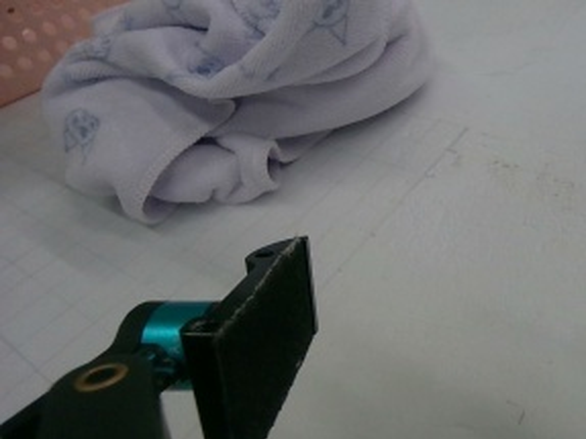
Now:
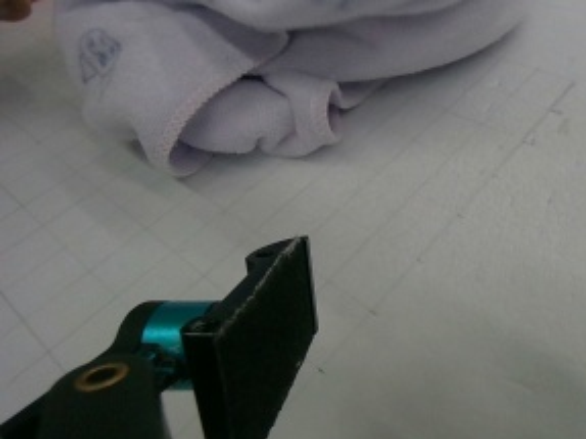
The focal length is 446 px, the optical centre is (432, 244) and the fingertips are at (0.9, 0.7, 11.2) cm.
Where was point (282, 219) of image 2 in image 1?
[233, 250]
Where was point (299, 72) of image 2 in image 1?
[244, 134]
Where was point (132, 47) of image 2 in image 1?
[110, 121]
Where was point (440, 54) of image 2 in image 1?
[357, 110]
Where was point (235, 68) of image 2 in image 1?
[195, 132]
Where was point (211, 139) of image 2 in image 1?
[175, 192]
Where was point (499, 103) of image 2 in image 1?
[407, 148]
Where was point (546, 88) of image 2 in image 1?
[445, 134]
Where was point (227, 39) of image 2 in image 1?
[187, 111]
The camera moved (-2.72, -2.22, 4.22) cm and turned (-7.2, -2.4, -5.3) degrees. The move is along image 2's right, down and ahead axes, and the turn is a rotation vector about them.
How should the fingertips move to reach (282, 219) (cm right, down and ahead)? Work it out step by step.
In image 1: (233, 250)
Lens distortion: small
With the camera's turn undone = (233, 250) rotated by (7.2, 2.4, 5.3) degrees = (256, 177)
Parallax in y = 177 - 219 = -42 px
Pixels from centre = 177 - 244 = -67 px
Depth = (focal length * move down - pixels from centre * move ahead) / parallax = (446 * (-2.22) - (-67) * 4.22) / (-42) = (-990.12 - (-282.74)) / (-42) = -707.38 / (-42) = 16.8 cm
Right of the camera = (x - centre x) * depth / focal length = (282 - 432) * 16.8 / 446 = -5.7 cm
Down from the camera = (y - centre y) * depth / focal length = (219 - 244) * 16.8 / 446 = -0.9 cm
Offset = (right, down, depth) - fingertips = (-5.7, -0.9, 16.8) - (0.9, 0.7, 11.2) = (-6.6, -1.6, 5.6) cm
Would closing now pinch that exact spot? no
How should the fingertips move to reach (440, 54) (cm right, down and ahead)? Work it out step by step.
In image 1: (357, 110)
Lens distortion: small
With the camera's turn undone = (357, 110) rotated by (7.2, 2.4, 5.3) degrees = (389, 41)
Parallax in x = 389 - 440 = -51 px
Pixels from centre = 389 - 432 = -43 px
Depth = (focal length * move right - pixels from centre * move ahead) / parallax = (446 * (-2.72) - (-43) * 4.22) / (-51) = (-1213.12 - (-181.46)) / (-51) = -1031.66 / (-51) = 20.2 cm
Right of the camera = (x - centre x) * depth / focal length = (440 - 432) * 20.2 / 446 = 0.4 cm
Down from the camera = (y - centre y) * depth / focal length = (54 - 244) * 20.2 / 446 = -8.6 cm
Offset = (right, down, depth) - fingertips = (0.4, -8.6, 20.2) - (0.9, 0.7, 11.2) = (-0.5, -9.3, 9.0) cm
Would closing now pinch that exact spot? no
